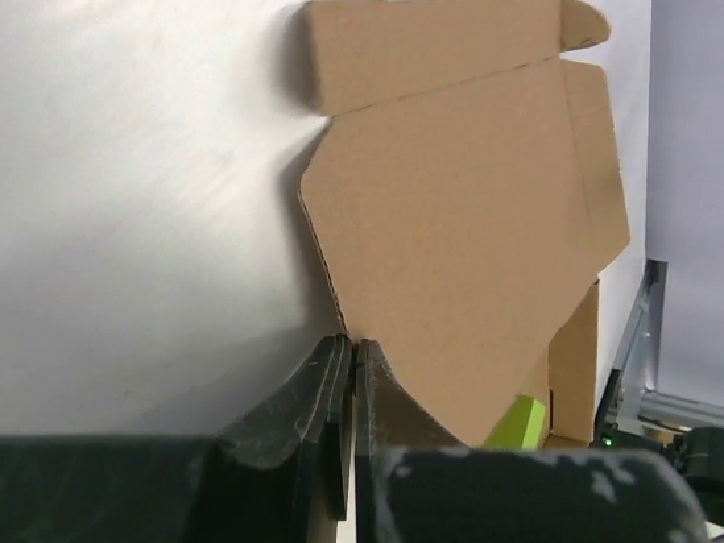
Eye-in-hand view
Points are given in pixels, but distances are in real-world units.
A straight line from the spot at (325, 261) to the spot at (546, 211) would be 173 mm long.
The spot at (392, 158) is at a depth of 169 mm.
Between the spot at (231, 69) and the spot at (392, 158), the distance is 67 mm.
